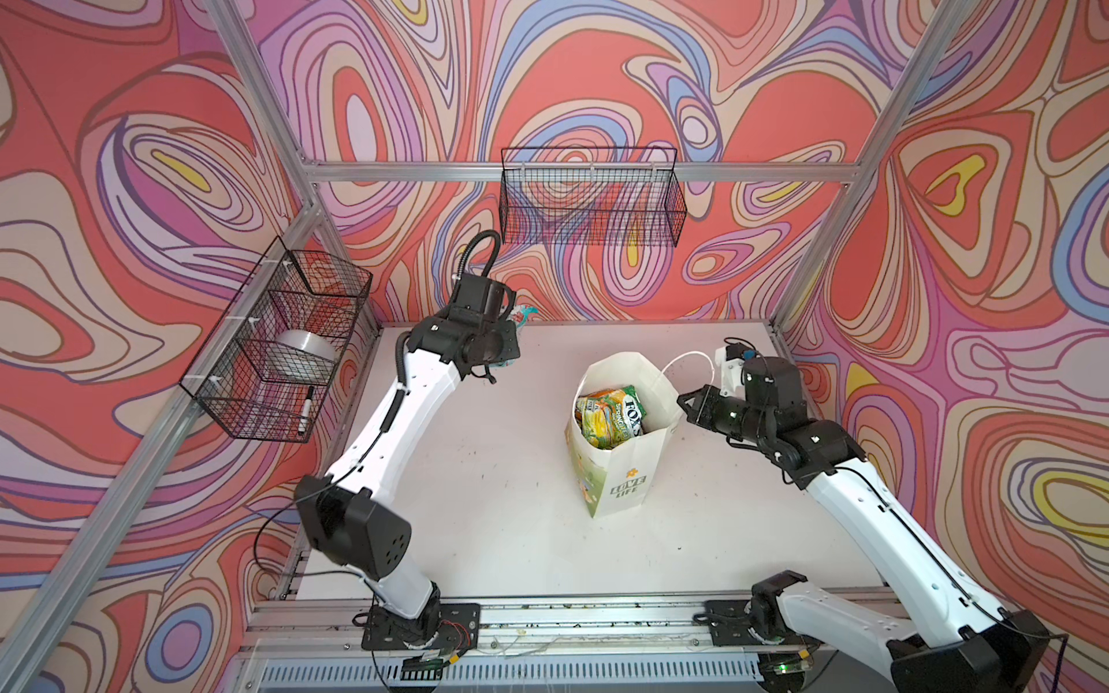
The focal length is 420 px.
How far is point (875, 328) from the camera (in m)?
0.896
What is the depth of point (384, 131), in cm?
87.6
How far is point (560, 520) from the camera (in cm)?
87.5
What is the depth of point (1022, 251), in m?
0.610
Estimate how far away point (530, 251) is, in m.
1.104
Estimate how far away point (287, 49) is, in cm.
76.2
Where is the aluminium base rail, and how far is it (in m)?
(289, 640), 0.735 m
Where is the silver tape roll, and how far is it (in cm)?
(308, 345), 74.6 cm
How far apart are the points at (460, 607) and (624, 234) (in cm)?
89.4
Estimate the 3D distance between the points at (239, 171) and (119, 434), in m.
0.482
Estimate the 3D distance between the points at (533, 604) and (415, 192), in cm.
90.7
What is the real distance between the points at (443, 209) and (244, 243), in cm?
41.2
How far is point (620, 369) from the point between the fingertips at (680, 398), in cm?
12.7
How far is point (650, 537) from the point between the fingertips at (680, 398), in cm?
30.4
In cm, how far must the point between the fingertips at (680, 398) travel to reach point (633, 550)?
32.4
